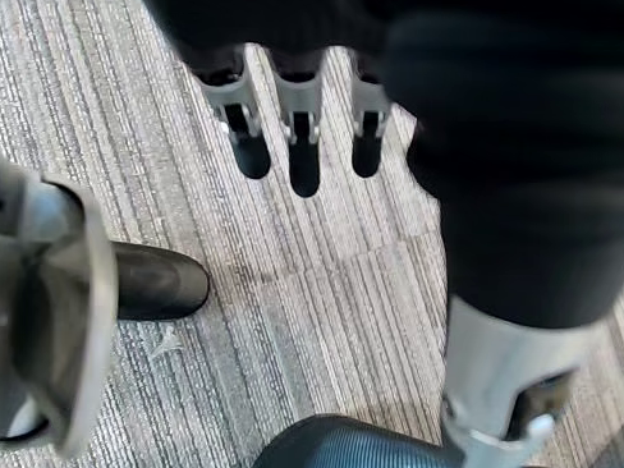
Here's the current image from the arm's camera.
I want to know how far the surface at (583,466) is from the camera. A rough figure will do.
51 cm or so.
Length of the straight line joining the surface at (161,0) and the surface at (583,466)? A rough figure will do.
~71 cm
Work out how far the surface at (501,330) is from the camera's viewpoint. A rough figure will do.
It's roughly 6 cm from the lens.
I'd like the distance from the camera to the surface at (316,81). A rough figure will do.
The camera is 12 cm from the surface at (316,81).
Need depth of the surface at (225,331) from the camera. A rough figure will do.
Approximately 37 cm.
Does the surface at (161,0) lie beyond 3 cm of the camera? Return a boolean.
true
